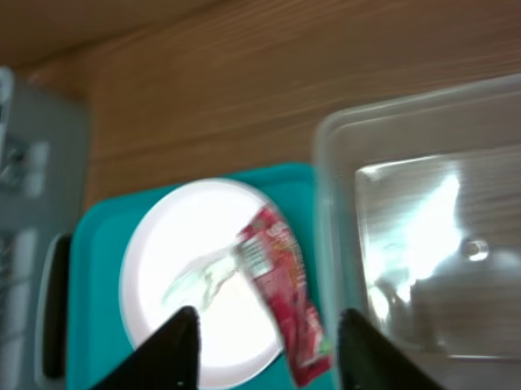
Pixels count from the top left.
Question: For alignment with the teal tray located at (100, 348), is a left correction of the hand required? Format: JSON
Answer: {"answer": true}

Question: In the wrist image, what vertical offset does the teal tray located at (100, 348) have from the end effector's pointing axis? Use cm. Format: JSON Use signs: + is down.
Answer: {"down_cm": 24.4}

Question: Ignoring left-right and up-down, how far ahead of the fingers along the tool axis is the teal tray located at (100, 348)? Use cm. Format: JSON
Answer: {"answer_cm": 21.5}

Question: how far is the hand from the white plate located at (194, 221) at the finger tips
Use cm. Format: JSON
Answer: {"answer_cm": 28.6}

